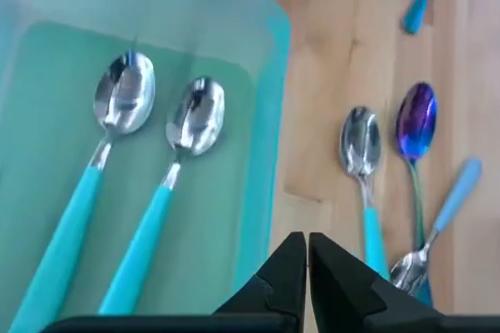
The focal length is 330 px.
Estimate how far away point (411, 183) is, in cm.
29.5
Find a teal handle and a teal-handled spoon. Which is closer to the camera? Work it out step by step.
Teal handle: at (51, 279), depth ≈ 19.8 cm
Teal-handled spoon: at (193, 130), depth ≈ 23.4 cm
Depths: 19.8 < 23.4
Closer: teal handle
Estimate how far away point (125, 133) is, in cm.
22.7
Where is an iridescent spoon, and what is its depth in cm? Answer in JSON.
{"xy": [416, 116], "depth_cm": 28.2}
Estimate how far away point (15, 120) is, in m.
0.217
